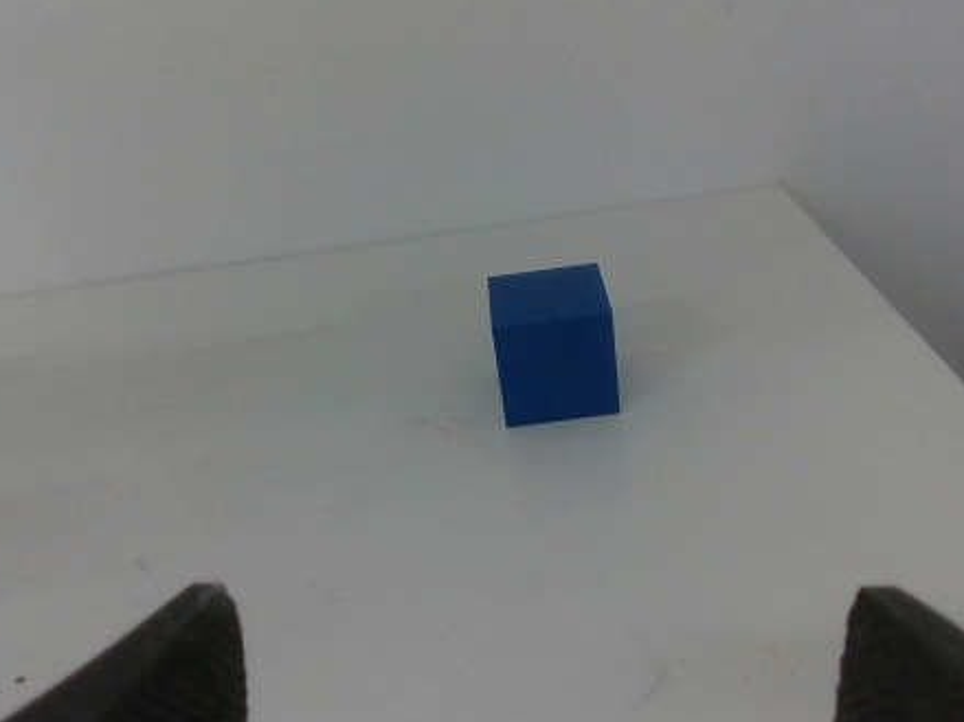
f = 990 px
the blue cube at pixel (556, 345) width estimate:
5 cm
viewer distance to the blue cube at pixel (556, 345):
41 cm
